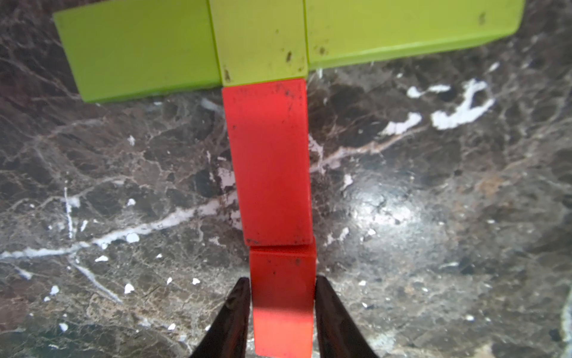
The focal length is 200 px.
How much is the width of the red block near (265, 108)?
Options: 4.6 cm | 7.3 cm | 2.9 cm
2.9 cm
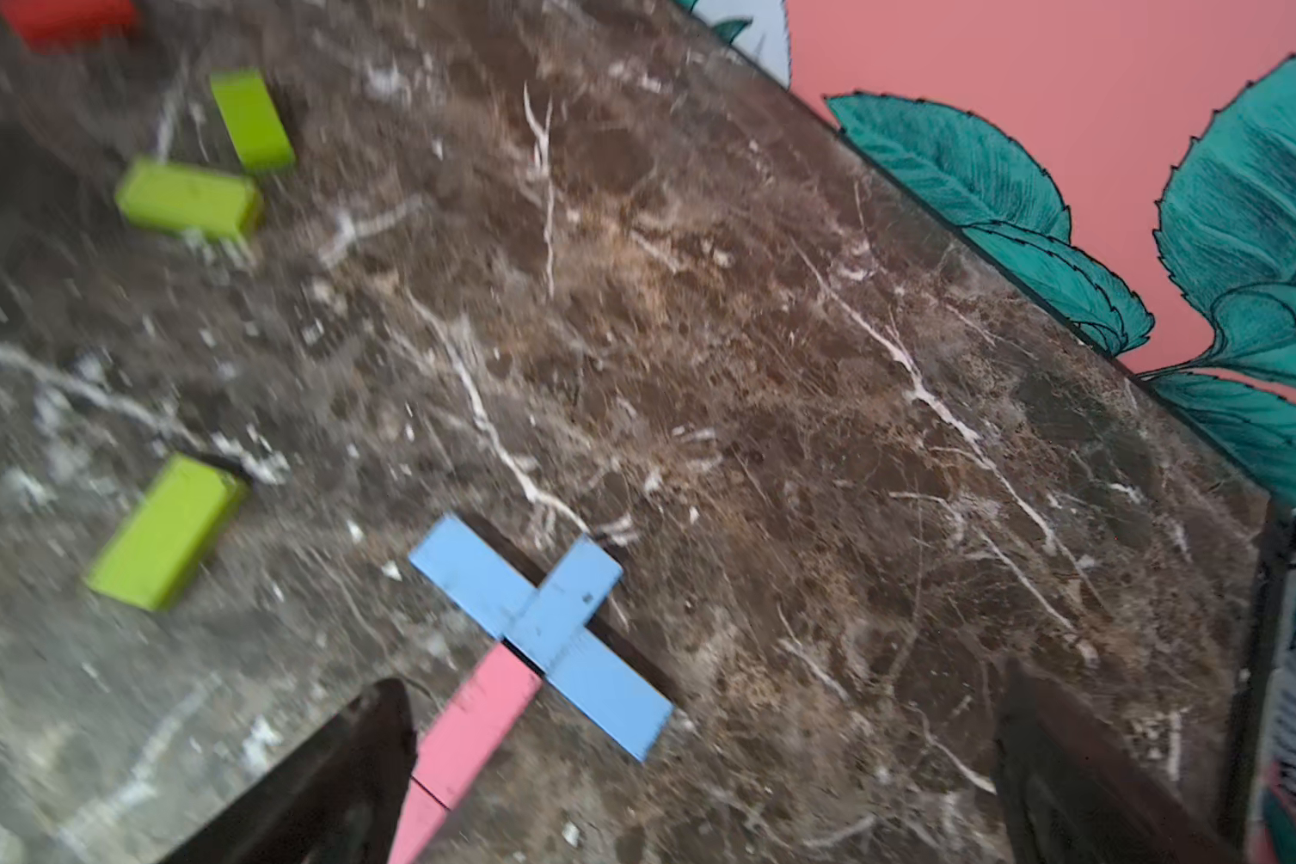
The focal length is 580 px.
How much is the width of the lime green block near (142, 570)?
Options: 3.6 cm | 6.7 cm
3.6 cm
